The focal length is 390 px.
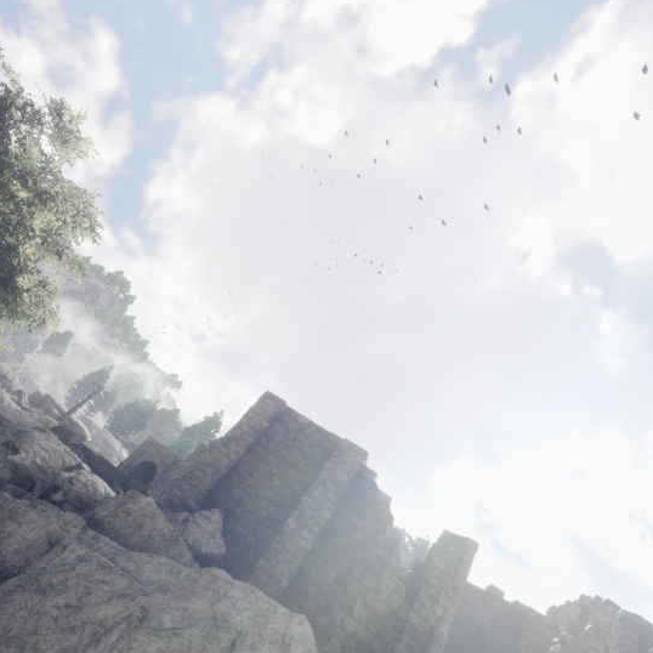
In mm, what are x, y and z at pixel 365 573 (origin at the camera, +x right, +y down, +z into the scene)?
(1538, 9136, 14909)

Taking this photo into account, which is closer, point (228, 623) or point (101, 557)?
point (228, 623)

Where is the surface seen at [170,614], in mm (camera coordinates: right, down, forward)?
(-3822, 7139, 10328)

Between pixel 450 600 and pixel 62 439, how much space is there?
73.5 ft

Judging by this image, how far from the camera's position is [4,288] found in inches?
574

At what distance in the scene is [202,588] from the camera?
11147 mm

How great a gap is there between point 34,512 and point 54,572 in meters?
2.77

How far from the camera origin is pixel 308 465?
58.0 ft

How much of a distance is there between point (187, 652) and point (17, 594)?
15.8 feet

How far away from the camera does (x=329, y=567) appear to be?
594 inches

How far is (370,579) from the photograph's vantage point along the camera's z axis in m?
14.8

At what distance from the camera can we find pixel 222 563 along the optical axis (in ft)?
50.2

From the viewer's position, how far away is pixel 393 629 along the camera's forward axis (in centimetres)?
1381

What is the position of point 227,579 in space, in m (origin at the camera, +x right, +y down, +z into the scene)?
(-2.70, 7.04, 11.46)

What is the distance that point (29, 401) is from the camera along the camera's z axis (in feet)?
157

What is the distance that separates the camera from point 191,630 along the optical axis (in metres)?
9.92

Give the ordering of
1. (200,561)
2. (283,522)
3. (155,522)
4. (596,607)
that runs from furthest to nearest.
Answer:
(596,607), (283,522), (155,522), (200,561)

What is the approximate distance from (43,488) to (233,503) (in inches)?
292

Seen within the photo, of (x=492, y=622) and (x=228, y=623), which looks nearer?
(x=228, y=623)

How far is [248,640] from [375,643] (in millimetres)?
6077

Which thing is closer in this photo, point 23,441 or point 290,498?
point 290,498

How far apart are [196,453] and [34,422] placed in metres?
15.9

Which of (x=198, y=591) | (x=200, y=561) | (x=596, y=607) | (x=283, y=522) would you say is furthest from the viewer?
(x=596, y=607)
